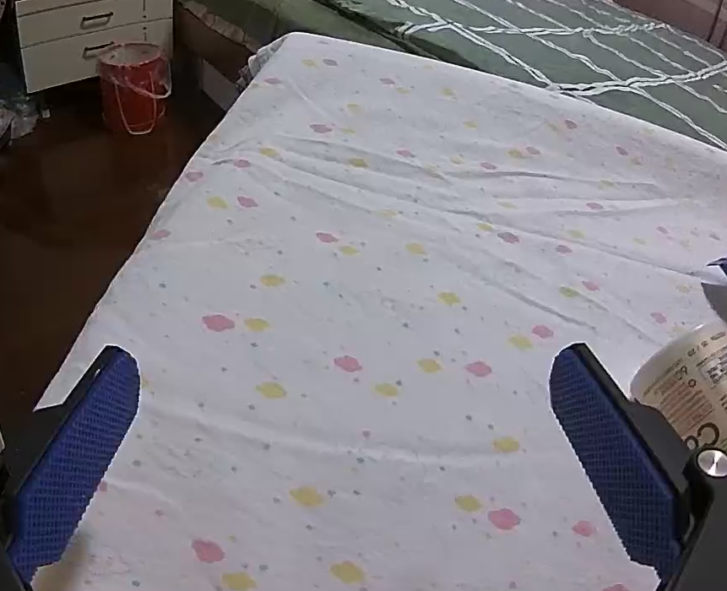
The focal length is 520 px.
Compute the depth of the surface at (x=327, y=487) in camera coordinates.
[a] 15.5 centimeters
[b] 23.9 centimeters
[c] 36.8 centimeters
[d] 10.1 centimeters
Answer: a
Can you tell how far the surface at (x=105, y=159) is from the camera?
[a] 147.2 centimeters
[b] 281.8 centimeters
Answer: a
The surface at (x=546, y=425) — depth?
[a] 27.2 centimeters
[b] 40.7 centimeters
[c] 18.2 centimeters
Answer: c
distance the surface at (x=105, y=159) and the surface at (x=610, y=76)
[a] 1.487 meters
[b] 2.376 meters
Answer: a
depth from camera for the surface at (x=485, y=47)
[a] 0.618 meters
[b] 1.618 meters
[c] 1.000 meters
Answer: c
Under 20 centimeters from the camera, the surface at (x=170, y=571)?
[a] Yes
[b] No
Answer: a
